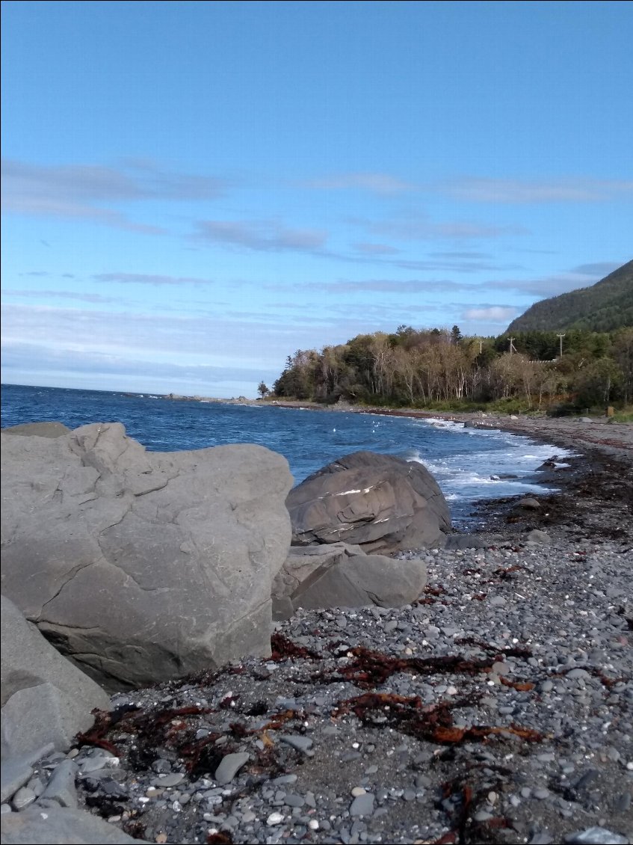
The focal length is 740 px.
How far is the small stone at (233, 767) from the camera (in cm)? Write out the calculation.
Endpoints: (244, 751), (218, 784)
Real size ≈ 28.3 cm
Size in the image = √((244 - 218)² + (784 - 751)²) = 42 px
Depth = focal length · real size / size in the image = 740 · 28.3 / 42 = 498.6 cm
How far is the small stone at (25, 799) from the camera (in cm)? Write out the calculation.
Endpoints: (11, 805), (36, 789)
Real size ≈ 18.5 cm
Size in the image = √((36 - 11)² + (805 - 789)²) = 30 px
Depth = focal length · real size / size in the image = 740 · 18.5 / 30 = 456.3 cm
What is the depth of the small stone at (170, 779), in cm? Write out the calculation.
Endpoints: (153, 782), (184, 779)
Real size ≈ 21.4 cm
Size in the image = √((184 - 153)² + (782 - 779)²) = 31 px
Depth = focal length · real size / size in the image = 740 · 21.4 / 31 = 510.8 cm
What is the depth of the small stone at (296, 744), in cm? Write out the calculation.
Endpoints: (279, 737), (313, 754)
Real size ≈ 27.3 cm
Size in the image = √((313 - 279)² + (754 - 737)²) = 38 px
Depth = focal length · real size / size in the image = 740 · 27.3 / 38 = 531.6 cm
